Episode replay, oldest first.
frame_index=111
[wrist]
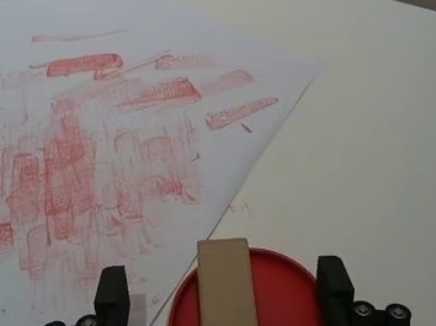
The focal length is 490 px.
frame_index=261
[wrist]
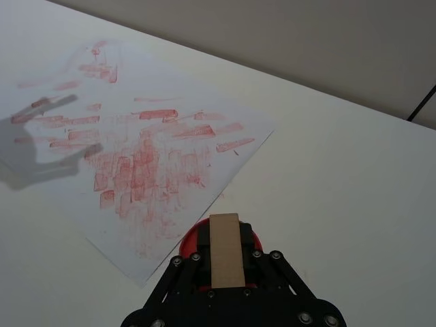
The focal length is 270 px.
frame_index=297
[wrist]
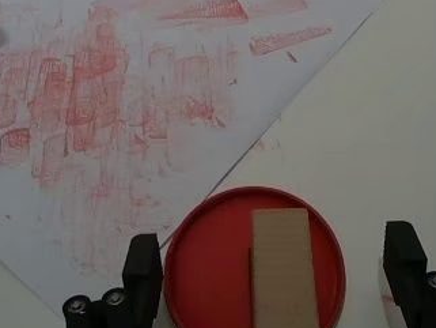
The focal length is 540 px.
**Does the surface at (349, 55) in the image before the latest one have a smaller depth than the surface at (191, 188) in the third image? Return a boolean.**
False

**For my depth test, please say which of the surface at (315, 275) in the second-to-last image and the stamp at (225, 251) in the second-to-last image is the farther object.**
The surface at (315, 275) in the second-to-last image.

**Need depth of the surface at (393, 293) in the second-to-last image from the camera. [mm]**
203 millimeters.

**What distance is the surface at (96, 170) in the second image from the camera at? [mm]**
256 millimeters.

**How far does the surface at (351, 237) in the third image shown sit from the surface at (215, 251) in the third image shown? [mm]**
55 millimeters.

